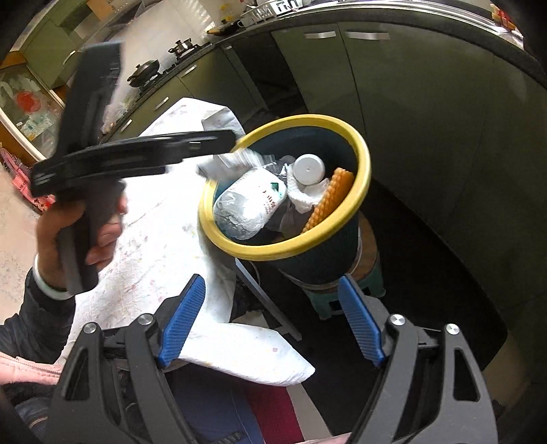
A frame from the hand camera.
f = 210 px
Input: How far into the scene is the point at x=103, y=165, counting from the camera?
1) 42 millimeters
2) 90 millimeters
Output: 2)
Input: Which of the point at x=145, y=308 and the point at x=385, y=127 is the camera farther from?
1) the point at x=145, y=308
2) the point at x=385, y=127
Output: 2)
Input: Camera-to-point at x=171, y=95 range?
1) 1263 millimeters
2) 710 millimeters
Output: 1)
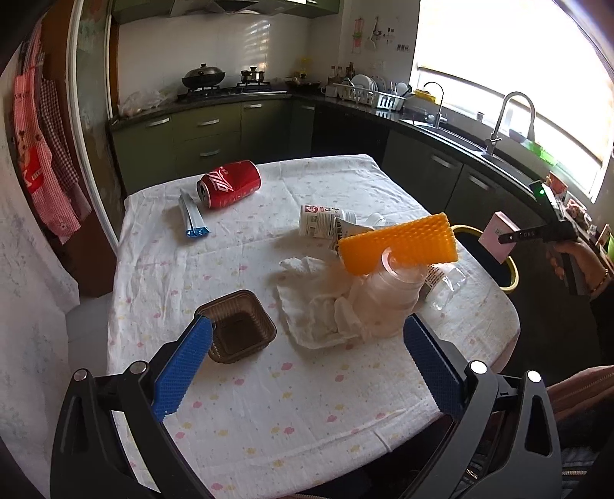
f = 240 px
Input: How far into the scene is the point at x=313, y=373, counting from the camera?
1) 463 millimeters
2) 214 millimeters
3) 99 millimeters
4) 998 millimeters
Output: 2)
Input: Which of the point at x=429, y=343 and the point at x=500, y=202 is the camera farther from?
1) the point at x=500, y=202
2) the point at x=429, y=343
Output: 1)
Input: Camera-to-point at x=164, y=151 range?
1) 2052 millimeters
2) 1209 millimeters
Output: 2)
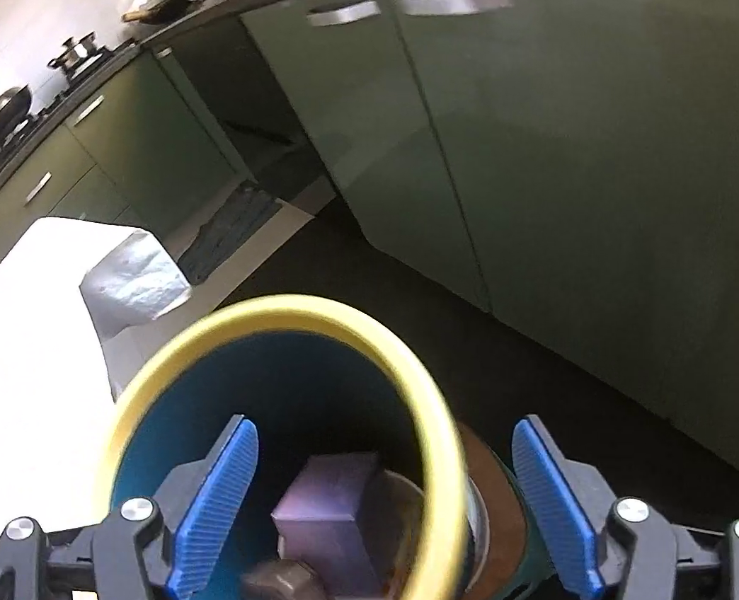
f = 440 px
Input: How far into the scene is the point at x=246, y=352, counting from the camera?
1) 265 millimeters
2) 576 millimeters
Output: 1)
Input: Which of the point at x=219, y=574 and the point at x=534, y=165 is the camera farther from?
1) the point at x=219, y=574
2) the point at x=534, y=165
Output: 2)
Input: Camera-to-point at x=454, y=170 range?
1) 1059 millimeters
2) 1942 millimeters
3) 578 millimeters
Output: 3)
